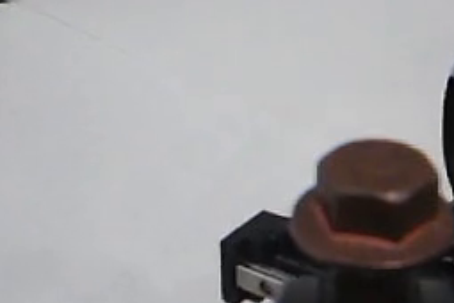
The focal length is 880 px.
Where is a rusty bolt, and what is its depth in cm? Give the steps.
Position in the image: (374, 214)
Edges: (298, 204), (447, 204)
Apparent size = 447 − 298 = 149 px
Physical size ≈ 1.8 cm
Depth = focal length × physical size / apparent size = 880 × 1.8 / 149 = 10.6 cm
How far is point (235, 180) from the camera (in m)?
0.703
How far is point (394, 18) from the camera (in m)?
0.742
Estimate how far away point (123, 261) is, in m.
0.564
